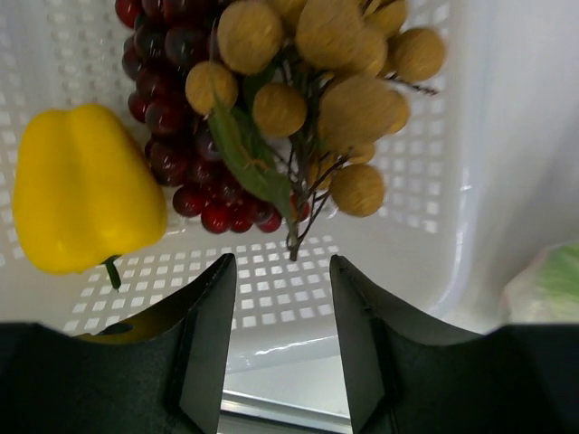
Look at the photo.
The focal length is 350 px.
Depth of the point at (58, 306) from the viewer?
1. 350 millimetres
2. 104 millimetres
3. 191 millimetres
3. 191 millimetres
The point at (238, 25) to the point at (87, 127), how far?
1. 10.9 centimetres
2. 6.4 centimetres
1. 10.9 centimetres
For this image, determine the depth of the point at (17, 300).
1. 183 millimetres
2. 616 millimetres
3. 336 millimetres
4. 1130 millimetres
1. 183 millimetres
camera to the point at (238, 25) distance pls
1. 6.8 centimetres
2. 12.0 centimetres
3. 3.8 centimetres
2. 12.0 centimetres
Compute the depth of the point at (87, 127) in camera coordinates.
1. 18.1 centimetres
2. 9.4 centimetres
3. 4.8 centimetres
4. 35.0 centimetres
1. 18.1 centimetres
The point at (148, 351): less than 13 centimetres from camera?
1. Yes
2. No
1. Yes
